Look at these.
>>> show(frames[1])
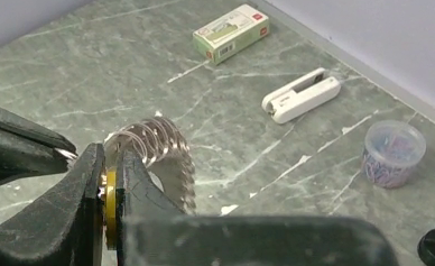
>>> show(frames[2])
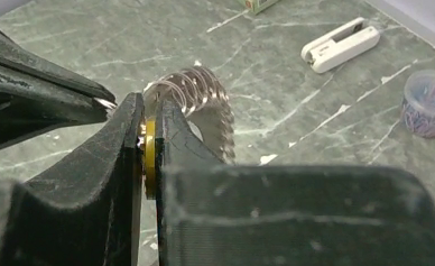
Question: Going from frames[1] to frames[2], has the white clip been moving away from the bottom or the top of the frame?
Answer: the bottom

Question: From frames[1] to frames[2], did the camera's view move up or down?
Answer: down

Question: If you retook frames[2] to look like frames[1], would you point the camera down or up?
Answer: up

